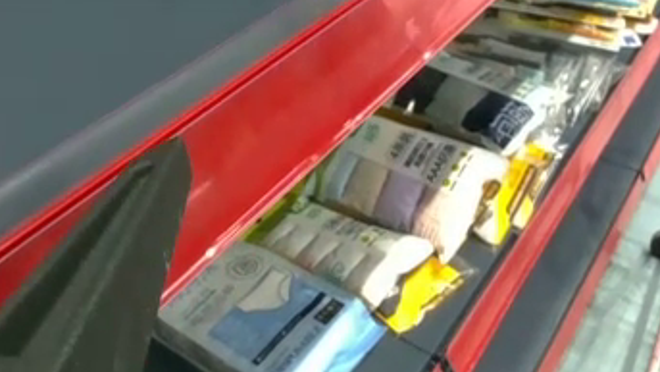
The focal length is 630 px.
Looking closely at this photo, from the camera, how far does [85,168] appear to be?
0.573ft

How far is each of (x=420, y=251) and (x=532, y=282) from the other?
51.1cm

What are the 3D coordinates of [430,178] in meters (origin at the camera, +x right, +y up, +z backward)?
(0.107, 0.007, -0.658)

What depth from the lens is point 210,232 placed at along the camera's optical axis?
0.643ft

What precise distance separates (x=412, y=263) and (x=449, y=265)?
4.7 centimetres

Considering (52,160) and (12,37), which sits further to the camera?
(12,37)

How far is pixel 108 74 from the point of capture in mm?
199

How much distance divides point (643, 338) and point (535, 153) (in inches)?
24.87

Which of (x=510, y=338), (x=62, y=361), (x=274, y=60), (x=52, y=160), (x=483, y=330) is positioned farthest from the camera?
(x=510, y=338)

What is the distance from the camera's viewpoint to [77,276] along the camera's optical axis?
9.7cm

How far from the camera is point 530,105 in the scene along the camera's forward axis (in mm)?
687

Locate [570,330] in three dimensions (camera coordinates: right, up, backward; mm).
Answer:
(401, -242, -1010)

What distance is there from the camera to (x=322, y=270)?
61.4 centimetres

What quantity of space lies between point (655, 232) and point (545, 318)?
1.348 feet

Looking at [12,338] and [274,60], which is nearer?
[12,338]

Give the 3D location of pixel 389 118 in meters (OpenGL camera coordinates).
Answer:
(0.071, 0.077, -0.731)

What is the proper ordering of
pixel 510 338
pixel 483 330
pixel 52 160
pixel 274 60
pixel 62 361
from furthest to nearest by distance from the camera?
1. pixel 510 338
2. pixel 483 330
3. pixel 274 60
4. pixel 52 160
5. pixel 62 361

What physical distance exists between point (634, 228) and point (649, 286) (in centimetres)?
14.8

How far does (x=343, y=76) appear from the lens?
0.23m

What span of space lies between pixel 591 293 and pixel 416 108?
1.867 ft

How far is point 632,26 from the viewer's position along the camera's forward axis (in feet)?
3.16

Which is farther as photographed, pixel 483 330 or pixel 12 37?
pixel 483 330

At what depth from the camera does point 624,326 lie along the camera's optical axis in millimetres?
1124
